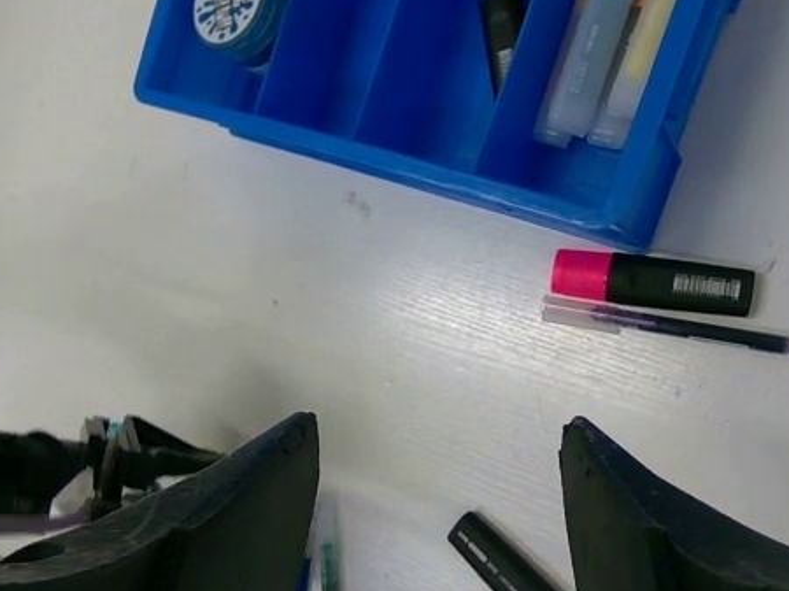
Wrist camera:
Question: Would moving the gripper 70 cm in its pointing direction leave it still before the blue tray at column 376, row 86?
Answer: no

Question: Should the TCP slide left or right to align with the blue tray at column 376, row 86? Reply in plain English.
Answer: For the blue tray at column 376, row 86, it's left.

